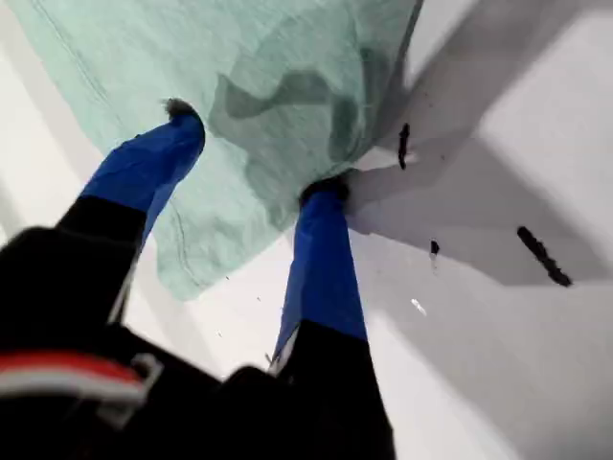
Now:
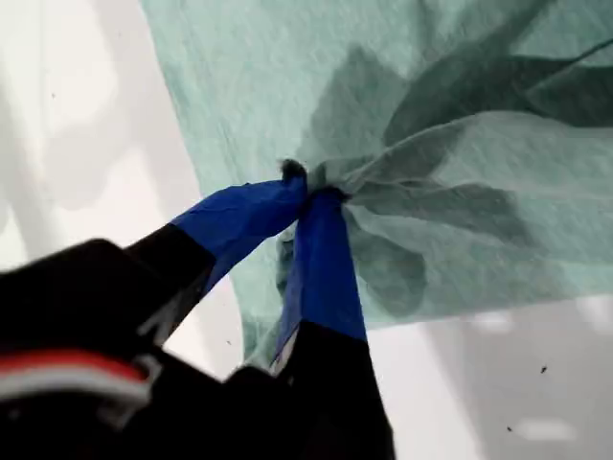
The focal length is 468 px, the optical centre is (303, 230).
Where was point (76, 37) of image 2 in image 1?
out of view
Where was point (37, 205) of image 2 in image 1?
[14, 194]
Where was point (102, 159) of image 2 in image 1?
[25, 110]
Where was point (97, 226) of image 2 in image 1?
[44, 185]
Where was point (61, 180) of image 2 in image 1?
[16, 155]
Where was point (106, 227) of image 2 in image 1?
[48, 181]
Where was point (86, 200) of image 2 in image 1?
[32, 163]
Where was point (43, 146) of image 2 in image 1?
out of view
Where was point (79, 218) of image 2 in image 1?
[35, 185]
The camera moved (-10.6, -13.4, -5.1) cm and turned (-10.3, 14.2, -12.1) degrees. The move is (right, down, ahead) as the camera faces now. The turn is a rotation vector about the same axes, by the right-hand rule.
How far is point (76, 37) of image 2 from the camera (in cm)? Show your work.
In image 1: out of view, so can't triangulate
Depth: about 26.7 cm
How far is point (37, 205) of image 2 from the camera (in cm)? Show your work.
In image 1: (14, 194)
Lens distortion: small
Without the rotation = (14, 194) rotated by (10.3, -14.2, 12.1) degrees = (-171, -3)
Shift in x = -171 - 37 = -208 px
Pixels from centre = -171 - 303 = -474 px
Depth = (focal length * move right - pixels from centre * move ahead) / shift = (468 * (-10.6) - (-474) * (-5.1)) / (-208) = (-4960.8 - 2417.4) / (-208) = -7378.2 / (-208) = 35.5 cm
